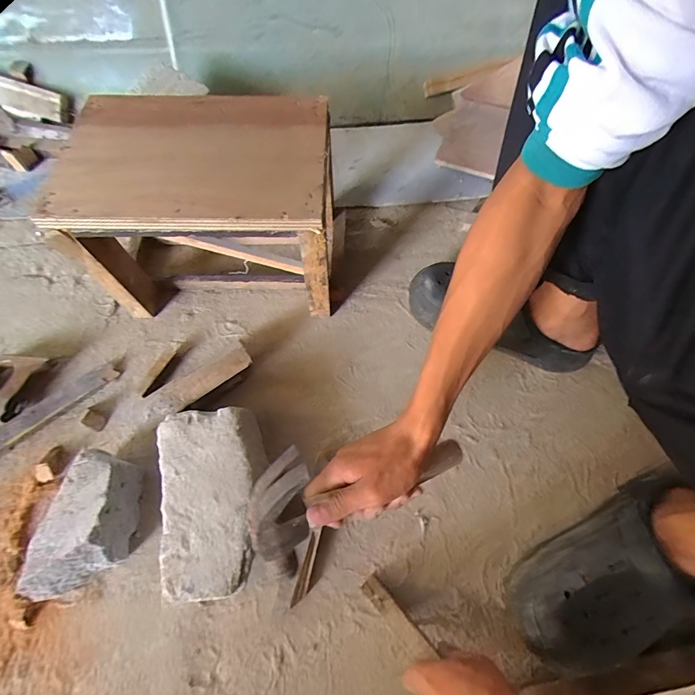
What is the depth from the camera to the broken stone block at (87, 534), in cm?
44.2
